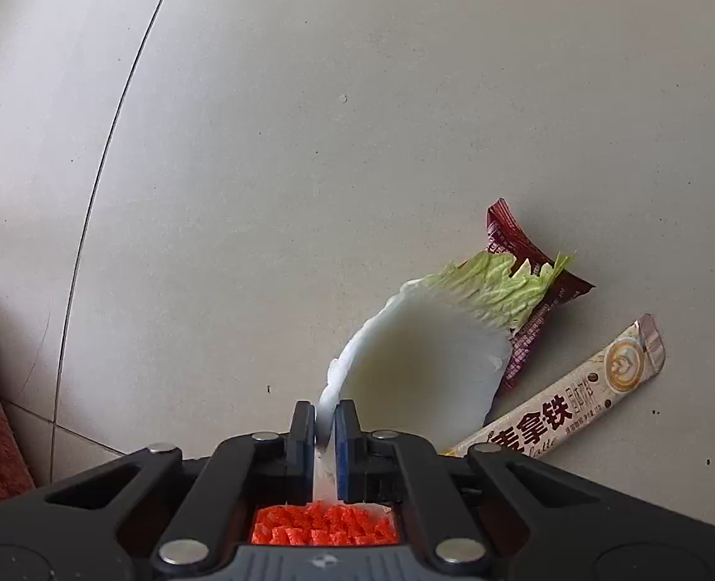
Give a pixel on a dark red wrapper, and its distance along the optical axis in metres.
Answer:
(523,253), 0.186 metres

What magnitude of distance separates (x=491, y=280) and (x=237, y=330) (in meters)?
0.115

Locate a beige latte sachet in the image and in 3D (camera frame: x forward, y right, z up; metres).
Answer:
(574, 404), at (0.181, 0.094, -0.048)

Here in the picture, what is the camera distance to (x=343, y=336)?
0.207 meters

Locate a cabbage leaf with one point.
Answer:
(429, 353)

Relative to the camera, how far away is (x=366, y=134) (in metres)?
0.212

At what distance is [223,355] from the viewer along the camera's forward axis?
211mm

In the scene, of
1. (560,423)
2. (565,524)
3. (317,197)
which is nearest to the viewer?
(565,524)

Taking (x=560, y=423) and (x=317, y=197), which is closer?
(x=560, y=423)

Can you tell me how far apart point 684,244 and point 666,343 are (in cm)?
5.1

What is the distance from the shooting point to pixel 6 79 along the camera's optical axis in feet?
0.777

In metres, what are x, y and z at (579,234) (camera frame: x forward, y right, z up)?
(0.201, 0.105, 0.027)

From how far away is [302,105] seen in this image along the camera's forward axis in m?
0.216

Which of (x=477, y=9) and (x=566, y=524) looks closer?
(x=566, y=524)

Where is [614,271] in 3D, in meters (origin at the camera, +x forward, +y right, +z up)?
(0.198, 0.122, 0.010)

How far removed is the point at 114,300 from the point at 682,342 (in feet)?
0.952

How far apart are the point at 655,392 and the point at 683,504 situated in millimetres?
70

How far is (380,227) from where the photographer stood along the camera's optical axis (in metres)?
0.209

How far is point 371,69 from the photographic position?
21.4 cm

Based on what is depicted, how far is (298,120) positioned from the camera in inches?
8.48
